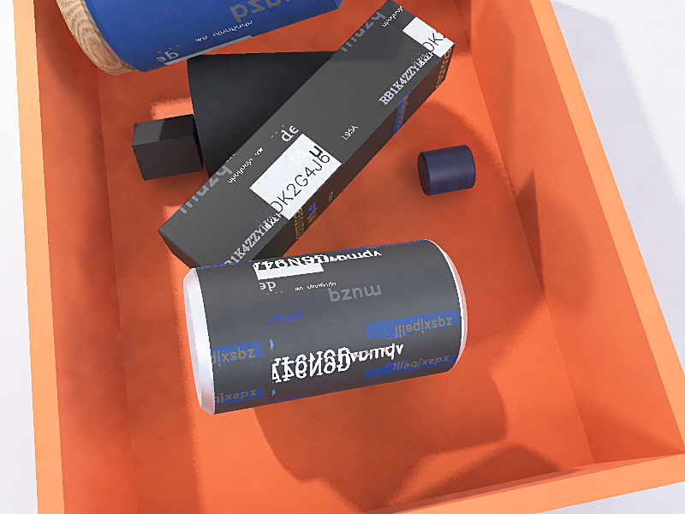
camera depth of the box seen at (312, 144) - 0.363 meters
the can seen at (322, 323) range from camera - 0.289 meters
spatial distance the can seen at (322, 323) to the block seen at (167, 146) - 0.217 meters
Euclidean distance the spot at (539, 511) to the box seen at (312, 144) - 0.209 meters
depth of the spot at (330, 441) - 0.422 meters
the cylinder seen at (446, 170) depth estimate - 0.452 meters
